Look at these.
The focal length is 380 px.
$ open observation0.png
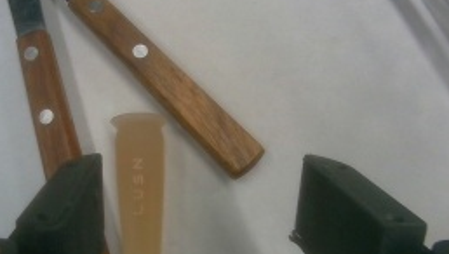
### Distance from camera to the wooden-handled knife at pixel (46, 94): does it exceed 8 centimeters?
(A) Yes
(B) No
A

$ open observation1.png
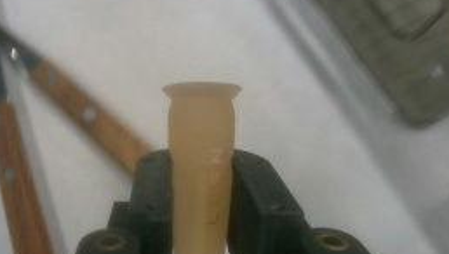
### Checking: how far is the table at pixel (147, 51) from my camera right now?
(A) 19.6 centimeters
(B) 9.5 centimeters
A

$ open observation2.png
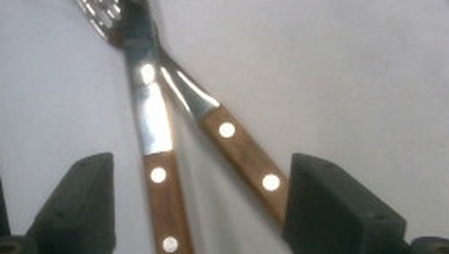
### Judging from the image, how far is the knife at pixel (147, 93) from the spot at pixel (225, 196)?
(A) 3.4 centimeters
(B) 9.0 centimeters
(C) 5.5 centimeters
C

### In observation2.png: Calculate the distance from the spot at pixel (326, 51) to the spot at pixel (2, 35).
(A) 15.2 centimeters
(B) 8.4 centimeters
A

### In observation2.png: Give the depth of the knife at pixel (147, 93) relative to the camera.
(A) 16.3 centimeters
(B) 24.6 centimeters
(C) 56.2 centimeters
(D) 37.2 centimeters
A

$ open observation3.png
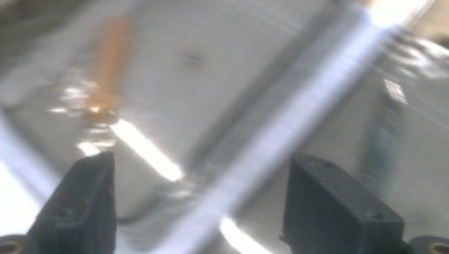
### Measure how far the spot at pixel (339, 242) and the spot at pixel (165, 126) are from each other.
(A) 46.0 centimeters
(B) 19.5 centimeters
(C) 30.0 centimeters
B

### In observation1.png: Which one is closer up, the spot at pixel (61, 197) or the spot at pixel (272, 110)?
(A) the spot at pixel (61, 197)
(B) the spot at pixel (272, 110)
A

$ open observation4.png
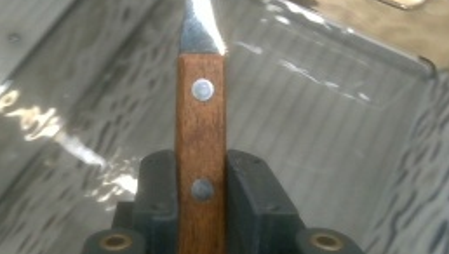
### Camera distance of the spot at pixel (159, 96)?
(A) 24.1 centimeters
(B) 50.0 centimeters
A

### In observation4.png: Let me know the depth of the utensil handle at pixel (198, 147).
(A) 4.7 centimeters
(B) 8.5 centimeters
B

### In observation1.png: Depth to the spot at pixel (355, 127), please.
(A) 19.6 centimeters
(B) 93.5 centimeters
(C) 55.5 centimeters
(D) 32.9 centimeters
A

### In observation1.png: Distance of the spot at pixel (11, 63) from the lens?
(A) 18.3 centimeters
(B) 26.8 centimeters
A

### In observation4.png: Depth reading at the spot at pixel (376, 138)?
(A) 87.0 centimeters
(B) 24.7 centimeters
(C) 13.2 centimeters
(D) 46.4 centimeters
B

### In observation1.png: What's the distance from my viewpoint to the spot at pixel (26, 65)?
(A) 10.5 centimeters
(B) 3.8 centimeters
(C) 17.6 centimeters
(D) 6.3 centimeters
C

